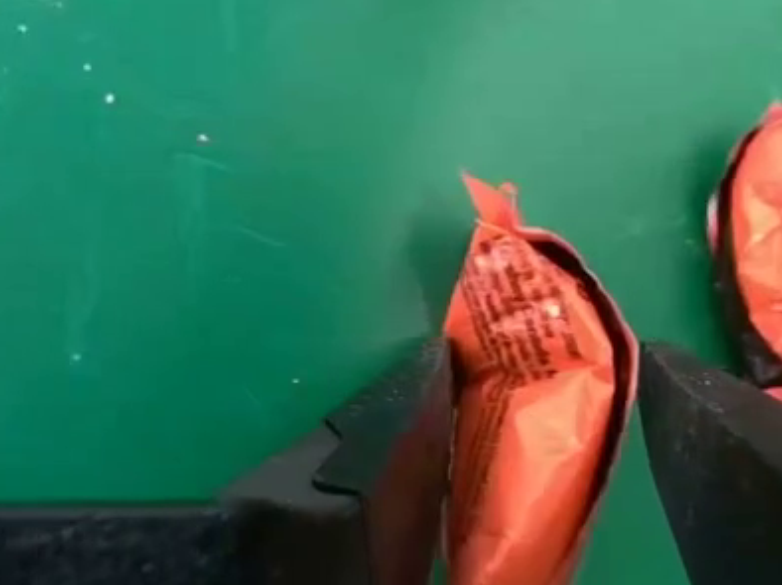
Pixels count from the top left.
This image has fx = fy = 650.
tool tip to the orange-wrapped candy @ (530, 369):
1.5 cm
